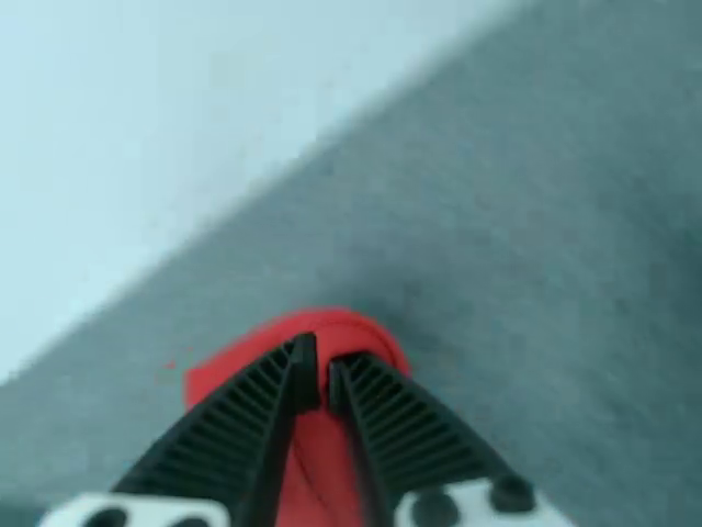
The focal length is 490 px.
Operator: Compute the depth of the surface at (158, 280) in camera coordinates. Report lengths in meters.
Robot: 0.483 metres.
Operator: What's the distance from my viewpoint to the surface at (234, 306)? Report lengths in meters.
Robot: 0.444 metres.
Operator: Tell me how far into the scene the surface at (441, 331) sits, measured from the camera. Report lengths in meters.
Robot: 0.385 metres.
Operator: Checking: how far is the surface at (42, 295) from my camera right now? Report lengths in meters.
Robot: 0.432 metres.
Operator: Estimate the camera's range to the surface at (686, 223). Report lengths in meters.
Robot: 0.391 metres.
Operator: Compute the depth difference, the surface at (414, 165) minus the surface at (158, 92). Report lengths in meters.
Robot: 0.092 metres.
